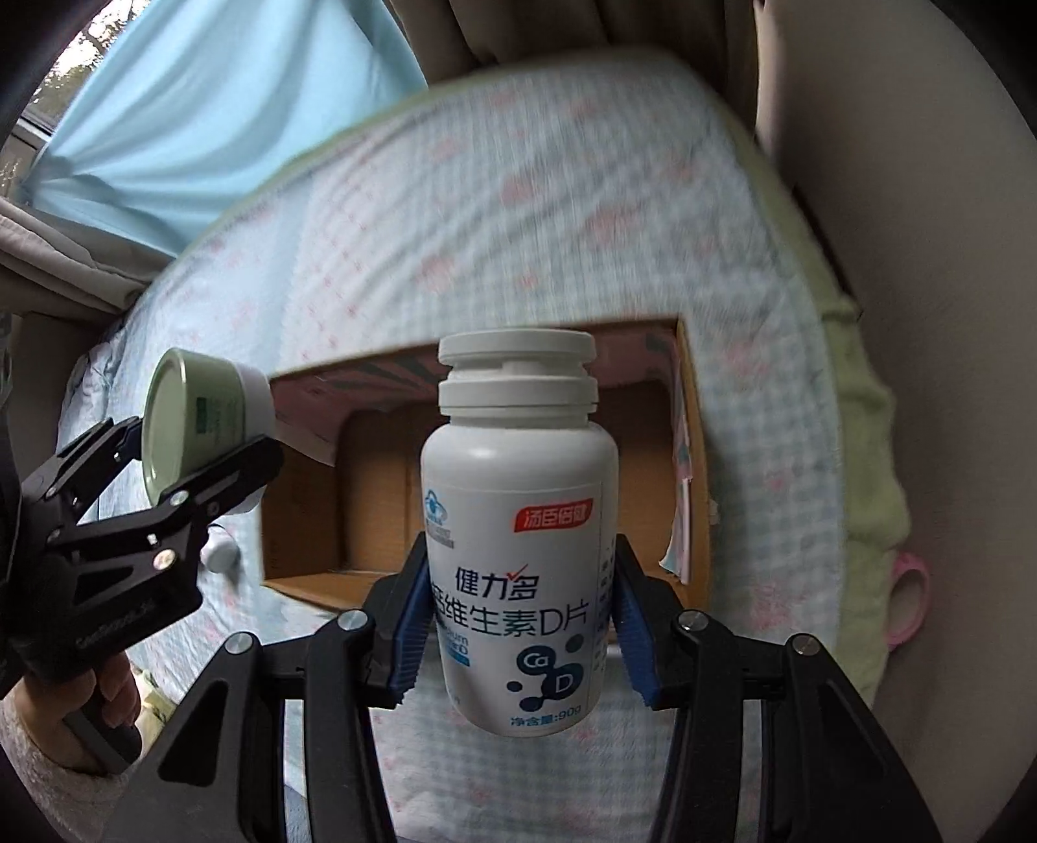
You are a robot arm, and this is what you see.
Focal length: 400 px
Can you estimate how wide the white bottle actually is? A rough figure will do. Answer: approx. 5 cm
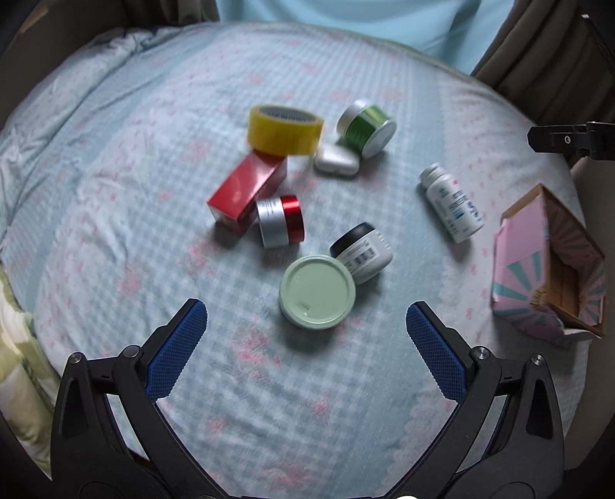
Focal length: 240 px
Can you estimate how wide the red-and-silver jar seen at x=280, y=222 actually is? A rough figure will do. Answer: approx. 4 cm
